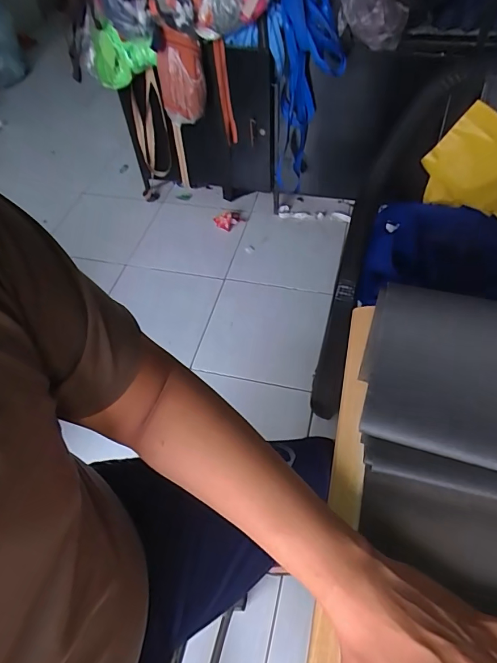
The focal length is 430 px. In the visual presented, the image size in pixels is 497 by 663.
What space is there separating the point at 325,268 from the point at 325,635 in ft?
4.794

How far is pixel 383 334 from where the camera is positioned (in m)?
0.443

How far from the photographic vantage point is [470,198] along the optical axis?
106.4 cm

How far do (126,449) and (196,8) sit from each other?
49.18 inches

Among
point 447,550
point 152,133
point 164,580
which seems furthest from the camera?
point 152,133

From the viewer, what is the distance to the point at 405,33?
1171 millimetres

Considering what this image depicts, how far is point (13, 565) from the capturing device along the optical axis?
0.246 metres

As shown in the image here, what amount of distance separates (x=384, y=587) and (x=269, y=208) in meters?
1.660

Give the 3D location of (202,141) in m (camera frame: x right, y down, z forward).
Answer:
(-0.167, -0.686, 1.543)

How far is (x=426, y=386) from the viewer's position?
0.411 m

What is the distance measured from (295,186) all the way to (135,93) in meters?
0.670

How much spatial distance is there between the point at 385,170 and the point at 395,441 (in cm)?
113.4

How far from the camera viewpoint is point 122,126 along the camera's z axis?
2.093 m

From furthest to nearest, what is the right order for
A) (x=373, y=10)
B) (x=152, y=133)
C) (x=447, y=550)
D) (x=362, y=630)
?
1. (x=152, y=133)
2. (x=373, y=10)
3. (x=447, y=550)
4. (x=362, y=630)

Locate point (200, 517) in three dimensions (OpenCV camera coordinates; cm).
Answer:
(-6.4, 24.8, 56.9)

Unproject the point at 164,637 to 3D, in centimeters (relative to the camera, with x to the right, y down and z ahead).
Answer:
(-10.0, 36.7, 51.2)

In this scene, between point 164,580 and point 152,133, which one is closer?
point 164,580

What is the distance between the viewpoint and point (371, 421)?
15.62 inches

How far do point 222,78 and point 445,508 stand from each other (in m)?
1.391

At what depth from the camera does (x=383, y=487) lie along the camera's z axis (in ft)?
1.234

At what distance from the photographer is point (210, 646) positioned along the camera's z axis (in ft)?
3.148

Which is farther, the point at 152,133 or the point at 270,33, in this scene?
the point at 152,133

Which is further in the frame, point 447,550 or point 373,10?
point 373,10
